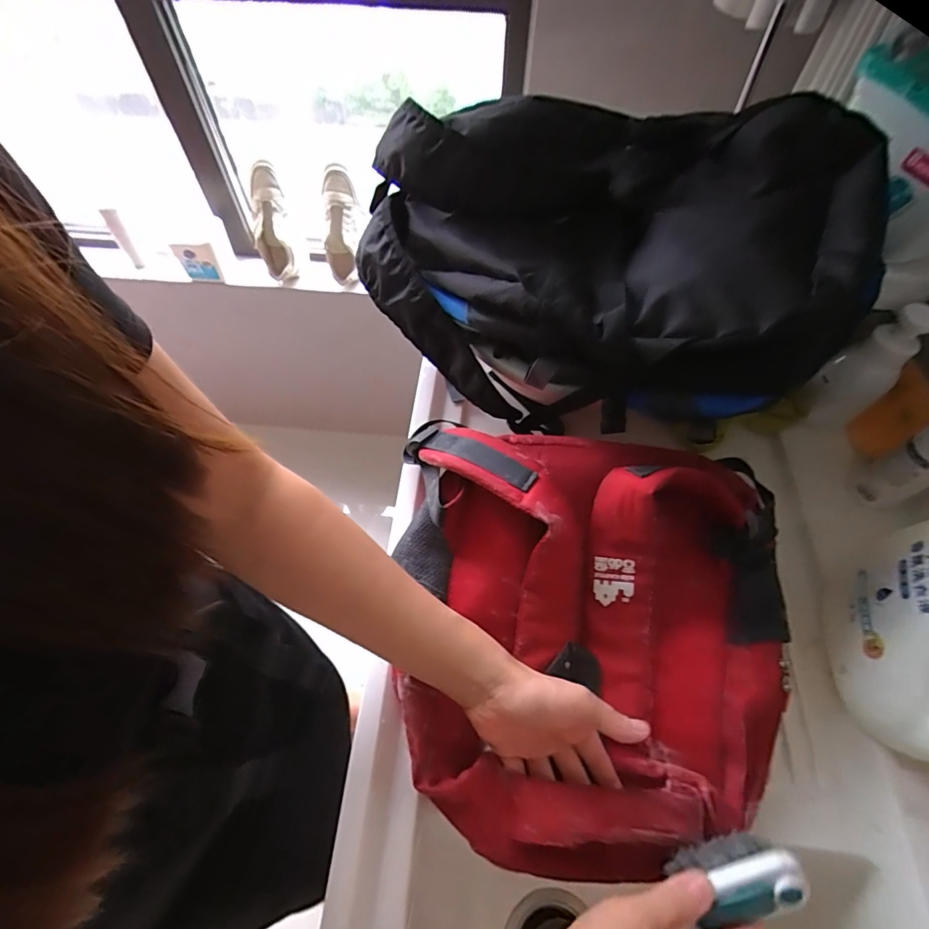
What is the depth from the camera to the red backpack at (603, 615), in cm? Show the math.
Edge pixels: (585, 438), (585, 882)
True span across the view ≈ 37.2 cm
Span in pixels = 882 - 438 = 444 px
Focal length ≈ 470 px
Distance = focal length · true span / span in pixels = 470 · 37.2 / 444 = 39.4 cm
